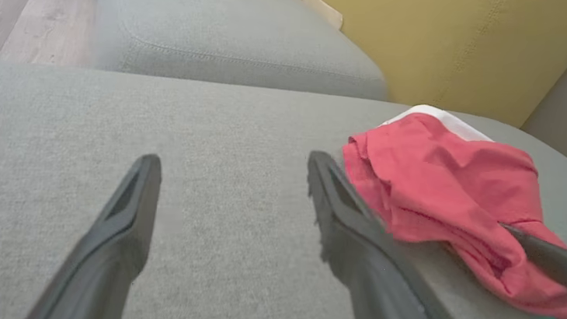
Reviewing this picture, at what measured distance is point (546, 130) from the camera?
2.928ft

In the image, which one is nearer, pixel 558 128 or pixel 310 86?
pixel 310 86

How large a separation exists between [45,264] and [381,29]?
86.5 centimetres

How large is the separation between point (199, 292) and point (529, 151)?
56.1 centimetres

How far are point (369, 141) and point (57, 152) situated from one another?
9.32 inches

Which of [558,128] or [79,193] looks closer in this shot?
[79,193]

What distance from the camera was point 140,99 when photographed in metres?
0.337

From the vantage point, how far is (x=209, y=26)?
25.01 inches

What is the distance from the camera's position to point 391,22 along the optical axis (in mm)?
862

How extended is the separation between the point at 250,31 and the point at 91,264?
2.158 feet

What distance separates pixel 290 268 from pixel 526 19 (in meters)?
0.704

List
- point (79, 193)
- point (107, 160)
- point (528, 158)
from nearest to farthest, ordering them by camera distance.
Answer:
point (79, 193) < point (107, 160) < point (528, 158)

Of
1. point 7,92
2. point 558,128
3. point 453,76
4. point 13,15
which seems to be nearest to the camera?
point 7,92

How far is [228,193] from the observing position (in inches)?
10.53

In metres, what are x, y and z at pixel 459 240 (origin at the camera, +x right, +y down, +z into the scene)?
(0.111, 0.051, 0.261)

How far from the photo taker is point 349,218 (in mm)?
83

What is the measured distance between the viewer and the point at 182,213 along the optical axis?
23.7cm

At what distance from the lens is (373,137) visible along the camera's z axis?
0.321 meters

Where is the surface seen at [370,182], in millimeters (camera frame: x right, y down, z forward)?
(67, 17, 312)

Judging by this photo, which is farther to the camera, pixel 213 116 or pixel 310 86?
pixel 310 86

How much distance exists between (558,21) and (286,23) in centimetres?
49.9

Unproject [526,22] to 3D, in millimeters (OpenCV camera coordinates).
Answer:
(431, -243, 708)

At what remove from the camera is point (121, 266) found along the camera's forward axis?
0.245ft
